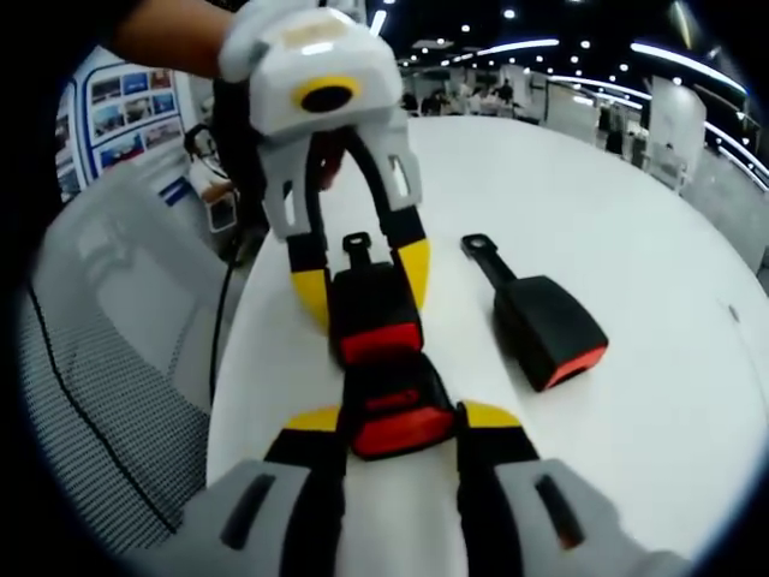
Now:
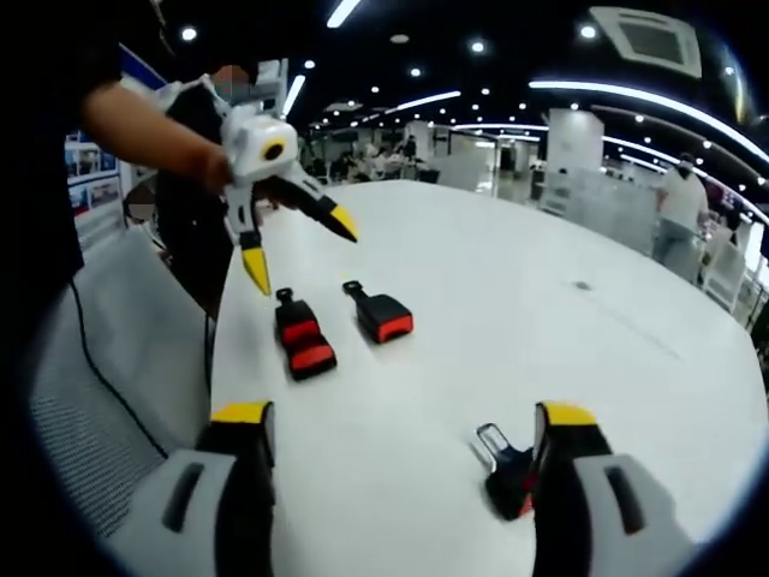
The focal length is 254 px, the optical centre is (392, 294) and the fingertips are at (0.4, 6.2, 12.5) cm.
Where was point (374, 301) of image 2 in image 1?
[529, 289]
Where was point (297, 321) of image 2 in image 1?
[376, 324]
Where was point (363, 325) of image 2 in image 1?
[508, 336]
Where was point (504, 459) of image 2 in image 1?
out of view
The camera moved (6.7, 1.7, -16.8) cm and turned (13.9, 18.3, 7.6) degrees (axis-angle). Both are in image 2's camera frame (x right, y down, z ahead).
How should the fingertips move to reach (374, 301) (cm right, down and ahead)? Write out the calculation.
Same point in image 1: (529, 289)
Lens distortion: too large to triangulate
Depth by eye ≈ 32.6 cm
Right of the camera = (x - centre x) · depth / focal length = (374 - 392) · 32.6 / 254 = -2.3 cm
Down from the camera = (y - centre y) · depth / focal length = (301 - 294) · 32.6 / 254 = 0.9 cm
From the fingertips = (right, down, depth) - fingertips = (-2.3, 0.9, 32.6) - (0.4, 6.2, 12.5) = (-2.7, -5.3, 20.1) cm
Is that point where the fingertips would close? no
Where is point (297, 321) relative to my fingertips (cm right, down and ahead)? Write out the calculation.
Same point in image 1: (376, 324)
Lens distortion: small
Corrected for the turn = (376, 324) rotated by (-13.9, -18.3, -7.6) degrees = (295, 403)
Shift in y = 403 - 321 = 82 px
Pixels from centre = 403 - 294 = 109 px
Depth = (focal length · move down - pixels from centre · move ahead) / shift = (254 · 1.7 - 109 · (-16.8)) / 82 = (431.8 - (-1831.2)) / 82 = 2263 / 82 = 27.6 cm
Right of the camera ≈ -10.9 cm
Down from the camera ≈ 3.1 cm
From the fingertips = (right, down, depth) - fingertips = (-10.9, 3.1, 27.6) - (0.4, 6.2, 12.5) = (-11.3, -3.1, 15.1) cm
Is that point where the fingertips would close? no
